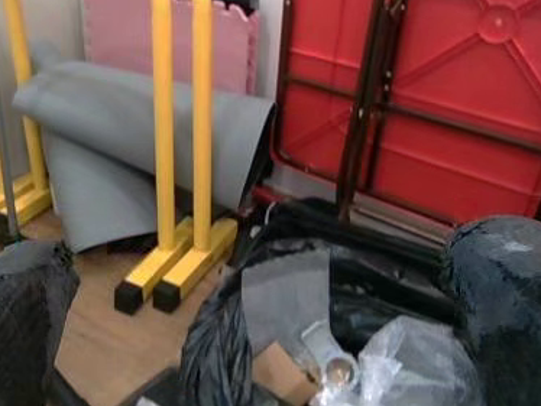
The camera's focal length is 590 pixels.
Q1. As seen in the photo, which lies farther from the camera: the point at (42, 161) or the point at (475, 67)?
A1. The point at (42, 161)

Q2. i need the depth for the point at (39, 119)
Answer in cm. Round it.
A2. 128 cm

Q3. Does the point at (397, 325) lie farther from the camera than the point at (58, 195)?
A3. No

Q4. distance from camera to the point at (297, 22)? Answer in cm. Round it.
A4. 121 cm

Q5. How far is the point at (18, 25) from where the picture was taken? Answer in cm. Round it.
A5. 124 cm

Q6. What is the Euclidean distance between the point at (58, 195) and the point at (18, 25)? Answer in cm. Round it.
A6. 40 cm

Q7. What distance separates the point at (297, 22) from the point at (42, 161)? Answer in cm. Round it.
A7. 72 cm

